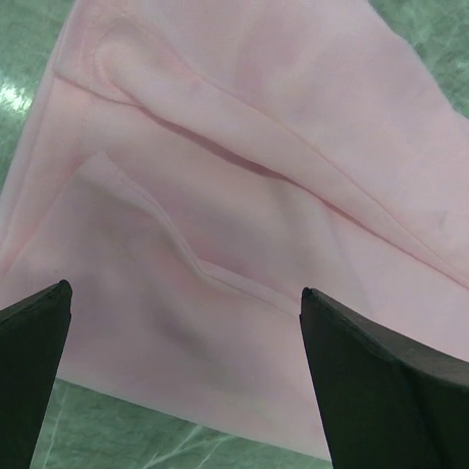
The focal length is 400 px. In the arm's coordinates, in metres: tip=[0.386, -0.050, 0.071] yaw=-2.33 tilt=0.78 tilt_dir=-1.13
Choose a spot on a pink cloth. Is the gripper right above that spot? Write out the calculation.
Pink cloth: pixel (225, 157)
Spot straight below the gripper: (151, 264)
Gap right in the image ≈ 0.039 m
Gap up in the image ≈ 0.053 m
Image right, in the arm's axes = (cos(yaw), sin(yaw)) = (cos(-2.33), sin(-2.33)) = (-0.688, -0.725)
Image up, in the arm's axes = (-sin(yaw), cos(yaw)) = (0.725, -0.688)
Move = gap right × image right + gap up × image up = 0.039 × (-0.688, -0.725) + 0.053 × (0.725, -0.688) = (0.012, -0.065) m
Goal = tip + move = (0.386, -0.050) + (0.012, -0.065) = (0.398, -0.115) m
Length of the move = √(0.012² + (-0.065)²) = 0.066 m
Lined up (within 0.02 m)? 0.066 ≥ 0.02, so no
